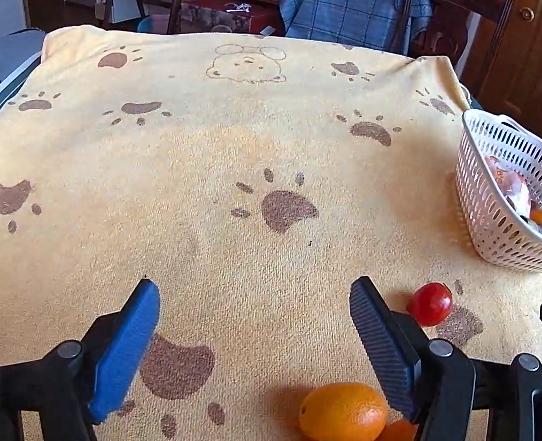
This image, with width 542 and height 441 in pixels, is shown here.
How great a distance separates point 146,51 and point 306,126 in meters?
0.26

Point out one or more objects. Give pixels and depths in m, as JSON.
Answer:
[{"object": "paw-print towel", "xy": [204, 175], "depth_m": 0.257}]

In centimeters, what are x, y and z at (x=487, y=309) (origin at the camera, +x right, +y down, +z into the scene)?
(17.0, 7.3, 21.2)

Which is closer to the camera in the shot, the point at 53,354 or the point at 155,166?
the point at 53,354

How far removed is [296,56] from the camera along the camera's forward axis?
42.1 centimetres

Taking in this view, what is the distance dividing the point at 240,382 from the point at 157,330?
0.06 metres

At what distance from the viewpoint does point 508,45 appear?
103.2 centimetres

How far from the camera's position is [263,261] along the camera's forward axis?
0.720 ft

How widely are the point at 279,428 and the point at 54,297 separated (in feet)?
0.52

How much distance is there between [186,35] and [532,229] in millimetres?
487

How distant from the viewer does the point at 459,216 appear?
0.27m

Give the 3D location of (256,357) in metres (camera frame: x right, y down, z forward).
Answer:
(-0.007, 0.078, 0.177)

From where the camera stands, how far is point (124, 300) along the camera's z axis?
0.606ft

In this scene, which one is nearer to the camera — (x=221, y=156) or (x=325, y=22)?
(x=221, y=156)

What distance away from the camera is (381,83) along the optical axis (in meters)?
0.41

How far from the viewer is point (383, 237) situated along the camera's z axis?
246 millimetres

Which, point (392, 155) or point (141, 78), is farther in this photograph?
point (141, 78)

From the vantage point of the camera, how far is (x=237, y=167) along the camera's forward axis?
0.27 meters
